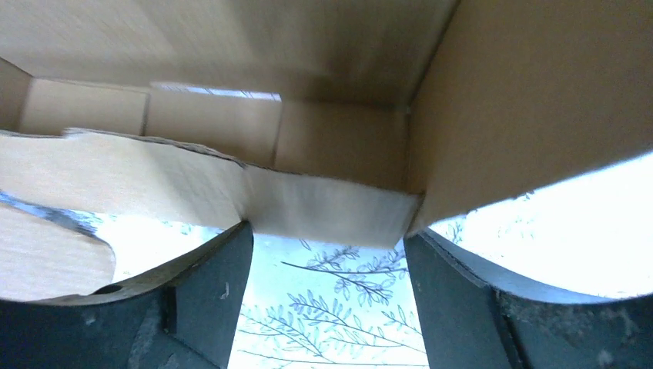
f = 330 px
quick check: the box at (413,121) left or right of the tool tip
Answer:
right
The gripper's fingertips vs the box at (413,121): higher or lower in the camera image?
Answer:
lower
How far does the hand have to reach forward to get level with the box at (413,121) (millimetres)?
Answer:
31 millimetres
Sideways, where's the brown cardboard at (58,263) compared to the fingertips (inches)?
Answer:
left by 5.2 inches
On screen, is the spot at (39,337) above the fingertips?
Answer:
no
